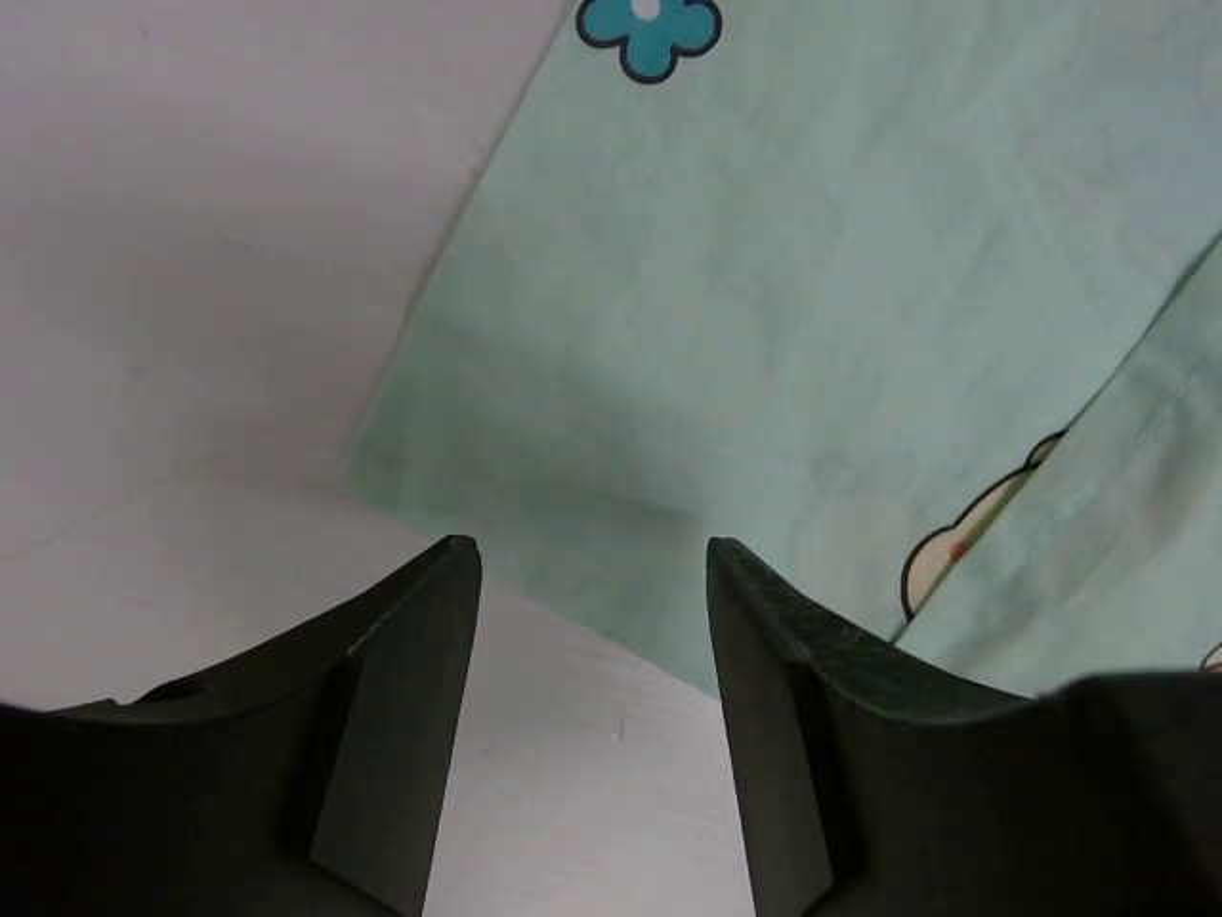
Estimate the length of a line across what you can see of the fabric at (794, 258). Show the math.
True span ≈ 12.8 cm
Opposite edges: (520, 113), (1079, 410)
Span in pixels = sqrt((1079 - 520)^2 + (410 - 113)^2) = 633 px
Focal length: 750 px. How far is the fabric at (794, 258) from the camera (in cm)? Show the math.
Distance = focal length * true span / span in pixels = 750 * 12.8 / 633 = 15.2 cm
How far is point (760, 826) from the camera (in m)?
0.09
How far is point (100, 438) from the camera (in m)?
0.16
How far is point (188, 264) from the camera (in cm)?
14.6
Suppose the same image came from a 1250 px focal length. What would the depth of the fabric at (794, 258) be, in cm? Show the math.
Distance = focal length * true span / span in pixels = 1250 * 12.8 / 633 = 25.3 cm
